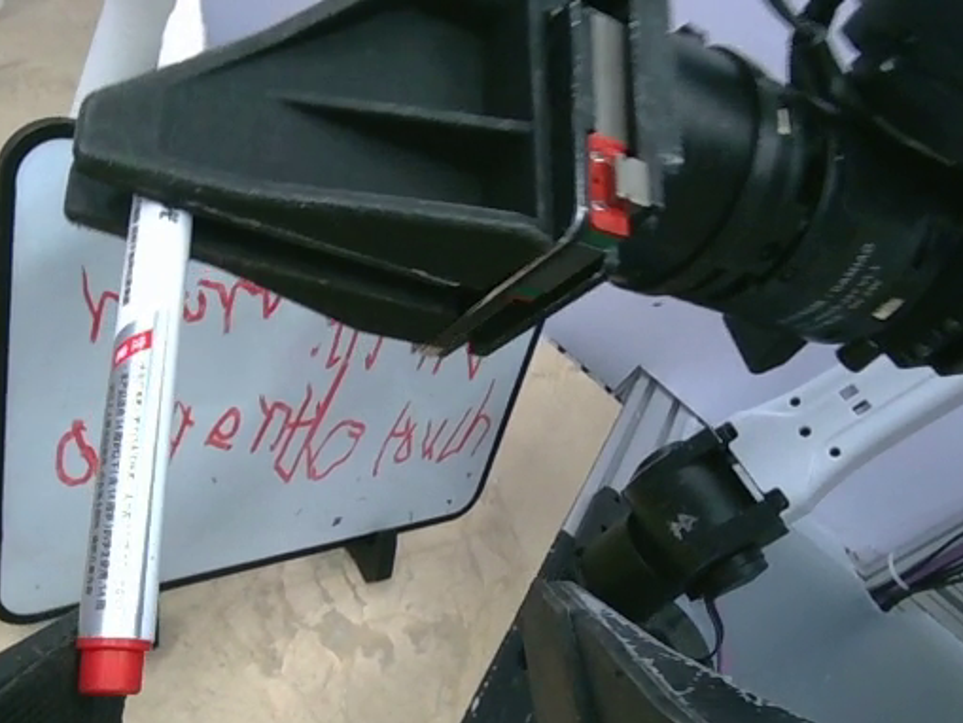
Question: Depth check: which is nearer the camera, the white marker or the whiteboard?
Answer: white marker

Question: How long is the white marker in actual size? Use mm. A rough figure will do. Leave out the unit.
Answer: 78

Question: How wide do my fingers need to spread to hold the white marker? Use mm. A rough figure will do. Leave out the unit.
Answer: 10

